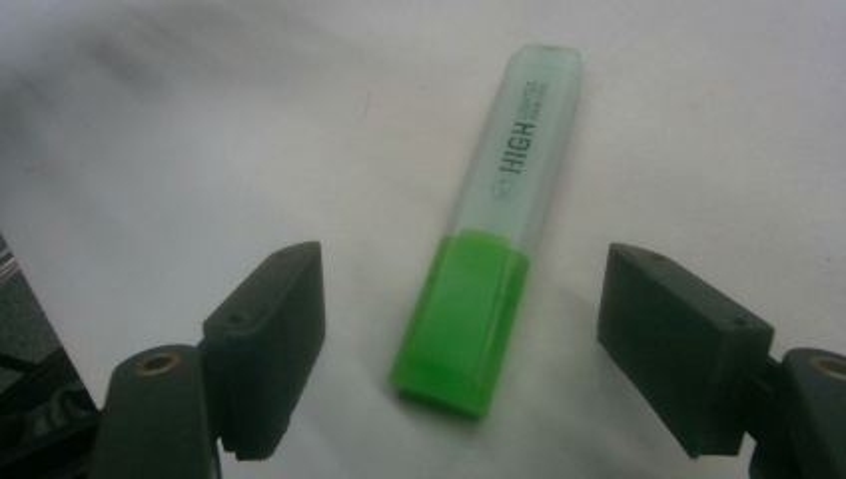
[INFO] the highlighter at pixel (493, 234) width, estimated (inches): 0.9
